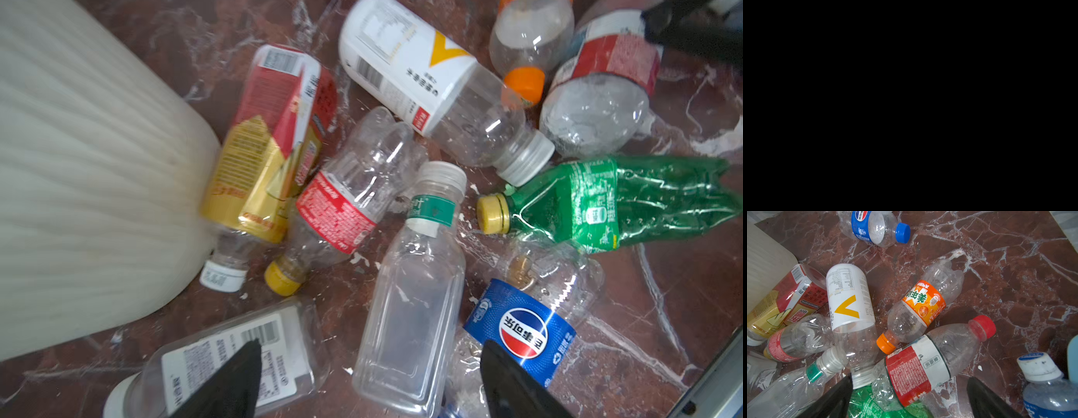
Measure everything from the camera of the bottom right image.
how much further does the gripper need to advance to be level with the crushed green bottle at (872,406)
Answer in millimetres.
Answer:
About 26 mm.
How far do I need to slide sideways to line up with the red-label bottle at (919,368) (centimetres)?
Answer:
About 1.4 cm right, I think.
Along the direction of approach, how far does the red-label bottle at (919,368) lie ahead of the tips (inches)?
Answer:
Close to 1.3 in.
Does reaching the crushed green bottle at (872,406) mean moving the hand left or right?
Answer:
Easy: left.
